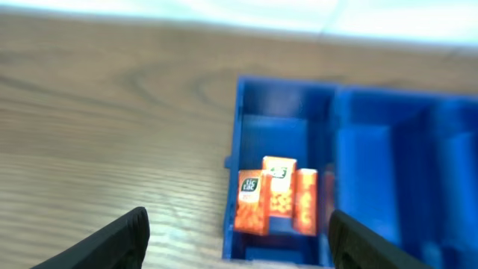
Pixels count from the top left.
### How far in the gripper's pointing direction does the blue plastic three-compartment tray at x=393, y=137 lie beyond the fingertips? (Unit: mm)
197 millimeters ahead.

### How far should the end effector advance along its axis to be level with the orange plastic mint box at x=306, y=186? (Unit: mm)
139 millimeters along the approach axis.

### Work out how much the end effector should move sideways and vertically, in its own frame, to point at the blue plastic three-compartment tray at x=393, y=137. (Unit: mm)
You'd move 179 millimeters to the right and 56 millimeters down.

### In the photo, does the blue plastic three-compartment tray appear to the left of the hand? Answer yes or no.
No.

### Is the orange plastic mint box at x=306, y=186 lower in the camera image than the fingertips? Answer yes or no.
No.

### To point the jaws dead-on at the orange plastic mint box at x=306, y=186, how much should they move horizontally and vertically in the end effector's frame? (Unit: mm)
The sideways and vertical offset from the gripper's axis to the orange plastic mint box at x=306, y=186 is 68 millimeters to the right and 88 millimeters down.

